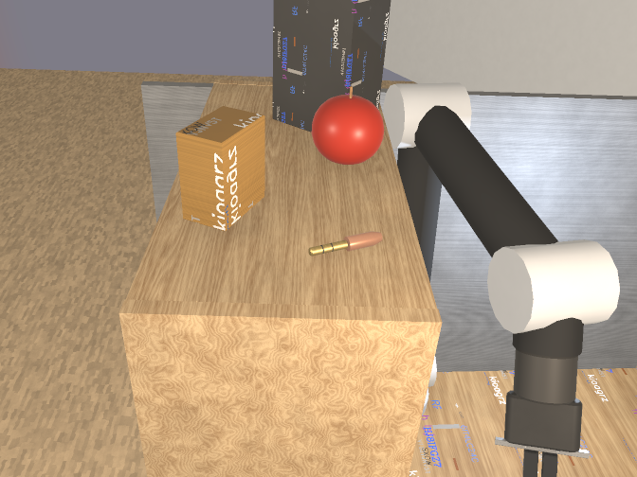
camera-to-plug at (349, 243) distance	430 mm
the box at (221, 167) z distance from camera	420 mm
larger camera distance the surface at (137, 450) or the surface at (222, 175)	the surface at (137, 450)
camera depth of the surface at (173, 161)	1033 mm
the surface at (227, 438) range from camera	432 mm
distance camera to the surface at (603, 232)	1185 mm
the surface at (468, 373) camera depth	1192 mm
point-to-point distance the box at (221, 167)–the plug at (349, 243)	107 mm
